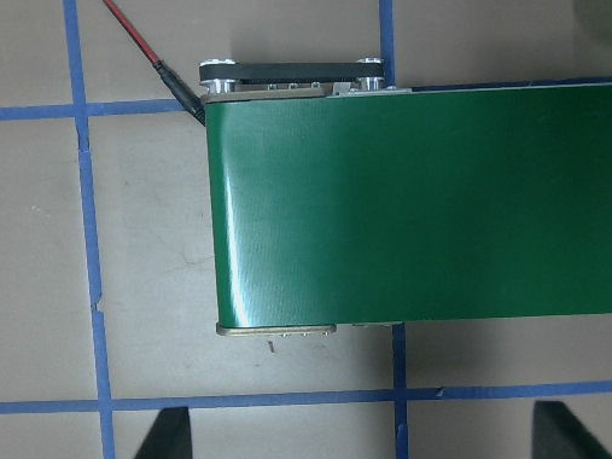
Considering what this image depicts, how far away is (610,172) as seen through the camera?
355 mm

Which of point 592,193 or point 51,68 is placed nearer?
point 592,193

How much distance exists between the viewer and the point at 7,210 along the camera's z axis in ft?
1.458

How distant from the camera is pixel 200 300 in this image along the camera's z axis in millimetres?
449

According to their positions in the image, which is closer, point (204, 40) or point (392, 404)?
point (204, 40)

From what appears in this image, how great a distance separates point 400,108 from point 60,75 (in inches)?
10.32

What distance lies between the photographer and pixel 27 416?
46.7 cm

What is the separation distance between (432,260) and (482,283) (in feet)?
0.117

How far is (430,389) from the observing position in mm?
452

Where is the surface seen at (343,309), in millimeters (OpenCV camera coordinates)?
(25, 53, 370)

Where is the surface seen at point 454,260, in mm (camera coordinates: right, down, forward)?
(97, 20, 365)

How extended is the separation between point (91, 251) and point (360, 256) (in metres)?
0.221

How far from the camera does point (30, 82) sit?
430mm

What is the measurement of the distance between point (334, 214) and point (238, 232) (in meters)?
0.064

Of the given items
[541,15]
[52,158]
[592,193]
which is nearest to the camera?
[592,193]

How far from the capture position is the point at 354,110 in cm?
35.5

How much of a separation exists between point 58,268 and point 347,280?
0.238 meters

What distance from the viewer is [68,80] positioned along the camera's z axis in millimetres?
429

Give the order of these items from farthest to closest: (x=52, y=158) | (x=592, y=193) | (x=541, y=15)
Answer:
(x=52, y=158) > (x=541, y=15) > (x=592, y=193)

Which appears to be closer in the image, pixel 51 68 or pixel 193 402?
pixel 51 68

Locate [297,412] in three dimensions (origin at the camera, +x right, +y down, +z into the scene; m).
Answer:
(-0.007, 0.148, 0.458)

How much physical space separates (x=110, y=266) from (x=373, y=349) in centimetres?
22.0

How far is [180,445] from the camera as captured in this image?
13.6 centimetres
